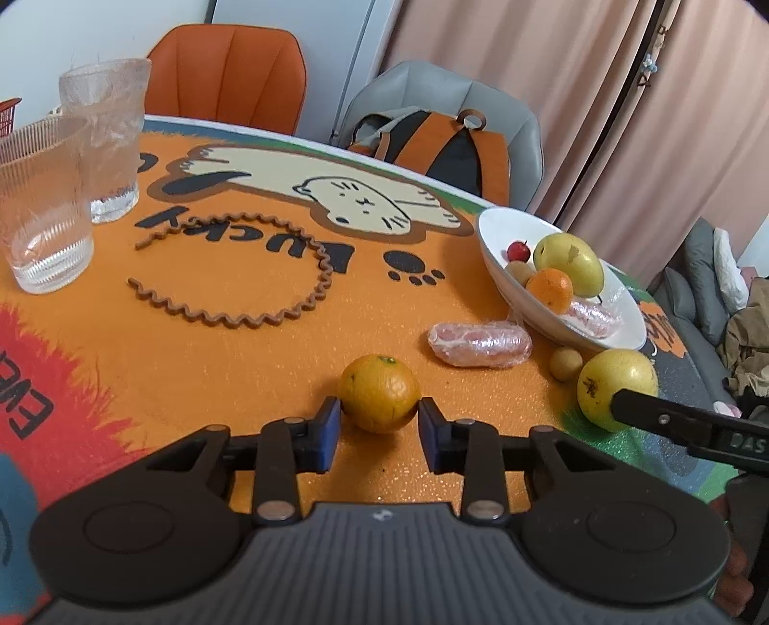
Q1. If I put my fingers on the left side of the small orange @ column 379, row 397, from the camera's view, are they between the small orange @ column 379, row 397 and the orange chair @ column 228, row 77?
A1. Yes.

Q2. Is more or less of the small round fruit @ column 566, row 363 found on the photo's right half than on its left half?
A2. More.

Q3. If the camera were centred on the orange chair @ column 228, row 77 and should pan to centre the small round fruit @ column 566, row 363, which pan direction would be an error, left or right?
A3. Left.

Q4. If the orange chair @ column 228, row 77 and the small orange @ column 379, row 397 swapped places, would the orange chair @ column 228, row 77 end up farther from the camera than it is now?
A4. No.

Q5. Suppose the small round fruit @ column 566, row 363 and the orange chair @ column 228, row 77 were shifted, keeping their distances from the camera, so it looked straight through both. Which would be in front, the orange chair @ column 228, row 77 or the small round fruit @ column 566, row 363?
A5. The small round fruit.

